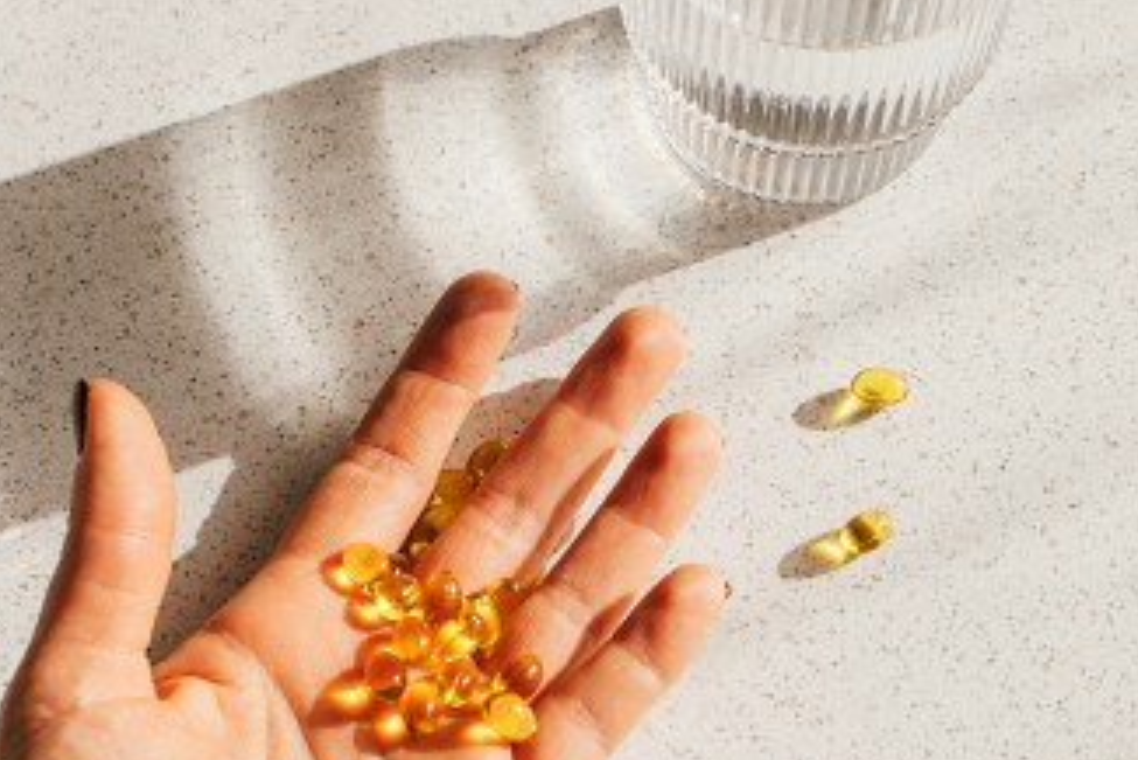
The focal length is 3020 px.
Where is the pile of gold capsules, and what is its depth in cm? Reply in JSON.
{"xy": [435, 635], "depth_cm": 51.9}
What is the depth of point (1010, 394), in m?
0.565
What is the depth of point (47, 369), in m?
0.570
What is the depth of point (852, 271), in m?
0.576
